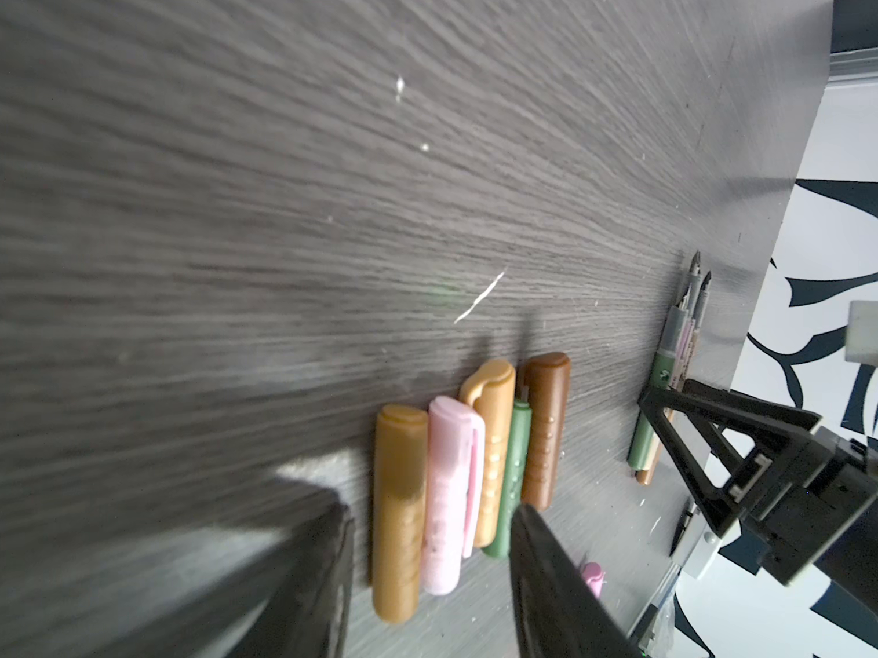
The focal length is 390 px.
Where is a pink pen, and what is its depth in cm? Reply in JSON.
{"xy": [455, 464], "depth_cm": 10.7}
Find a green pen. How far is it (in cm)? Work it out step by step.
Position in the image: (497, 548)
Edge pixels: (494, 557), (527, 403)
Span in pixels = √((527 − 494)² + (557 − 403)²) = 157 px
Actual span ≈ 5.6 cm
Depth = focal length × actual span ÷ span in pixels = 390 × 5.6 ÷ 157 = 13.9 cm
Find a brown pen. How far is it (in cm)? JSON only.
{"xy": [400, 420], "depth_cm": 9.0}
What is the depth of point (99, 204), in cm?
5.3
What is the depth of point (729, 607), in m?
0.661
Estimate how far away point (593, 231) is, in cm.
15.6
